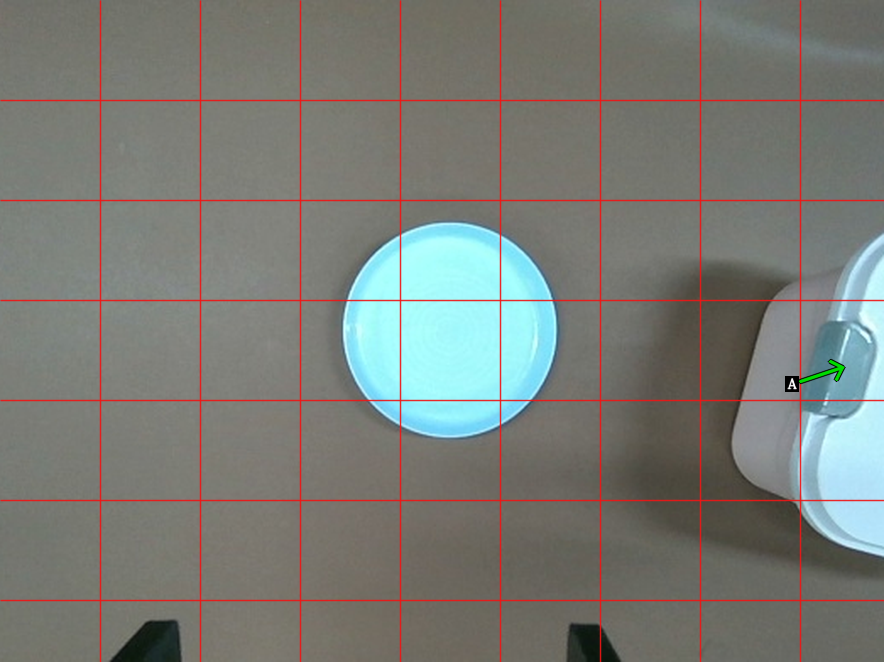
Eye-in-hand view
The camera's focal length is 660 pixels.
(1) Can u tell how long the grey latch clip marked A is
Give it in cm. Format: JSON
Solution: {"answer_cm": 6.8}
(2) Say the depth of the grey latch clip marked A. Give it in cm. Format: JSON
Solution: {"answer_cm": 44.9}
